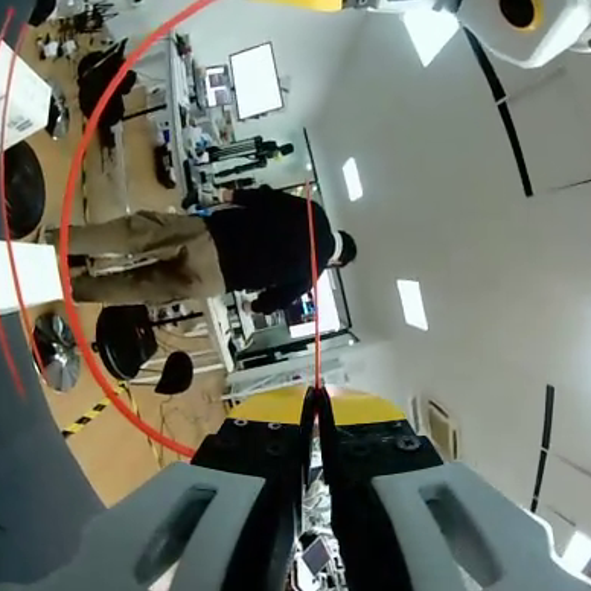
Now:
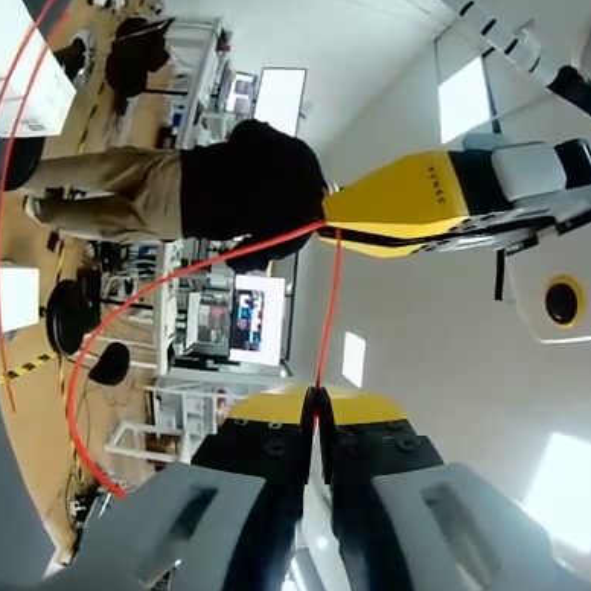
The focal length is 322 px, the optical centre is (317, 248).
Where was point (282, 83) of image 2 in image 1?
[252, 63]
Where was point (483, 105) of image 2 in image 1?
[450, 17]
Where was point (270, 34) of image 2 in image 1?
[224, 24]
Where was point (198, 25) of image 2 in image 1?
[152, 39]
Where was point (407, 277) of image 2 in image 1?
[437, 206]
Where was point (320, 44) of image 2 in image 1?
[276, 16]
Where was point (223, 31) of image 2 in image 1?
[178, 36]
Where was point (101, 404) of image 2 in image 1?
[183, 424]
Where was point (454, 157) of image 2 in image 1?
out of view
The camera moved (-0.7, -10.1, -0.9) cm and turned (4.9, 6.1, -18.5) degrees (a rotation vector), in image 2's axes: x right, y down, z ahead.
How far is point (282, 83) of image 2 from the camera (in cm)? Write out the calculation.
Same point in image 1: (252, 63)
Lens distortion: too large to triangulate
Depth by eye ≈ 228.6 cm
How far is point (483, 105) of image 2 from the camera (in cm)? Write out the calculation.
Same point in image 1: (450, 17)
Lens distortion: too large to triangulate
Depth by eye ≈ 198.1 cm
